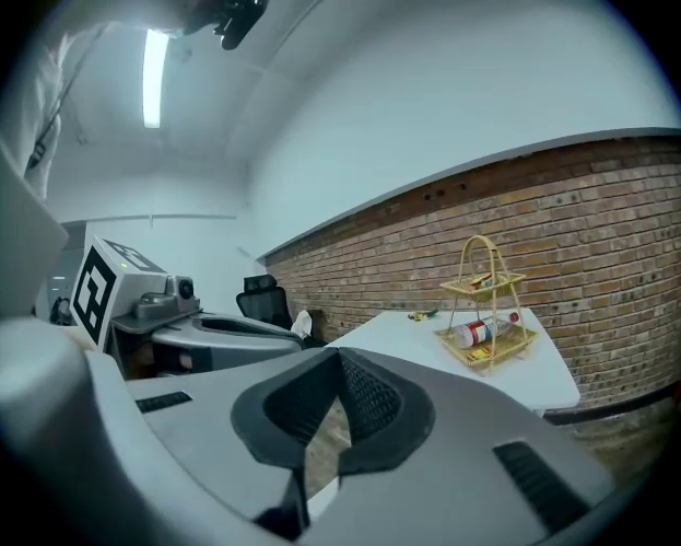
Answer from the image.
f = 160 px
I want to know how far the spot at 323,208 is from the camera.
1147 mm.

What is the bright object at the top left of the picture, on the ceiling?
a long strip light

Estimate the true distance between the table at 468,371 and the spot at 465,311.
485 mm.

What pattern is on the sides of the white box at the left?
black and white square marker pattern

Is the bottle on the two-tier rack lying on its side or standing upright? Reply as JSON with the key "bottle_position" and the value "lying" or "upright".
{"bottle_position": "lying"}

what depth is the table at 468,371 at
326 mm.

